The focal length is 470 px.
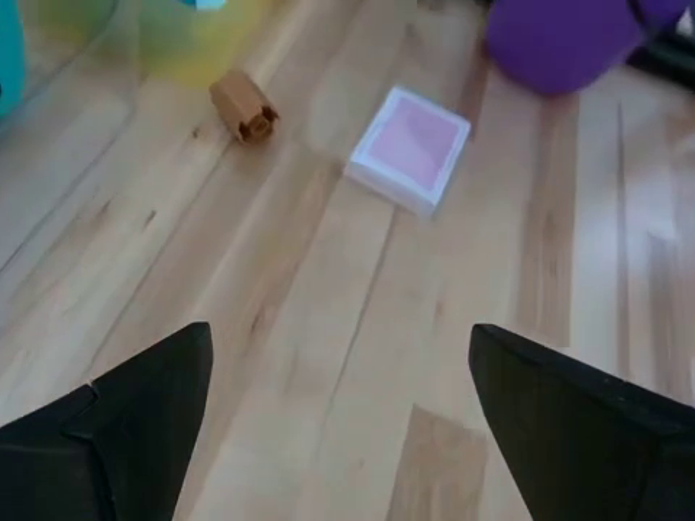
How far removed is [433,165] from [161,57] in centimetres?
20.4

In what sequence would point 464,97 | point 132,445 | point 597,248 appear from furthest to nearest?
1. point 464,97
2. point 597,248
3. point 132,445

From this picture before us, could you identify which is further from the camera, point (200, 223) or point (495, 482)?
point (200, 223)

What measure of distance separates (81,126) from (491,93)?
13.26 inches

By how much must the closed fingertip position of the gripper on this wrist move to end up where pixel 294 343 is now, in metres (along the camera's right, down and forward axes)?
(-0.030, 0.026, 0.150)

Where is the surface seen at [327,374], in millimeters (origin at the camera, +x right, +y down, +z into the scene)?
(-11, 62, 257)

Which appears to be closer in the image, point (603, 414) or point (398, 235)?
point (603, 414)

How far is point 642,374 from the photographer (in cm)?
31.9

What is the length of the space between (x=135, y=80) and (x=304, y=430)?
0.266 m

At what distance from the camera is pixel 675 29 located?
534 mm

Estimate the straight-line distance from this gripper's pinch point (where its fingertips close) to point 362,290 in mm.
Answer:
181

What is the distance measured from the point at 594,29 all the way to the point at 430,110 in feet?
0.458

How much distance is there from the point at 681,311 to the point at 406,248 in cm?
21.0

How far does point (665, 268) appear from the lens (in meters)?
0.376

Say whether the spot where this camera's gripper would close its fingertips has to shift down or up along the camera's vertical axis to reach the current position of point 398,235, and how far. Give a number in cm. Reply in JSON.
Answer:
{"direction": "up", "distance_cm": 3.7}

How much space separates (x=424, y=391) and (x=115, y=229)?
0.201m

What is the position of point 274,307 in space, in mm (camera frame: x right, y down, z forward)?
(-43, 27, 268)

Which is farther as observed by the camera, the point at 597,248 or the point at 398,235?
the point at 597,248

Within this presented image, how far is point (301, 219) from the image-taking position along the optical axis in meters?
0.304

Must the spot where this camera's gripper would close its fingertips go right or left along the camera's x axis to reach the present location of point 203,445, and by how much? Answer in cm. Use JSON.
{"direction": "left", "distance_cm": 7.0}

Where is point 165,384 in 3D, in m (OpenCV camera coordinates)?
(-0.030, 0.020, 0.075)

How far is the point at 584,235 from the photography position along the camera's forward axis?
370 millimetres

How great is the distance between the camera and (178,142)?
307 mm

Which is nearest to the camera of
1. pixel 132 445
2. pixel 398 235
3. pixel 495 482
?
pixel 132 445

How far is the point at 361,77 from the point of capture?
394 millimetres

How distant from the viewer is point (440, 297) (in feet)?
0.999

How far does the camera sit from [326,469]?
0.761ft
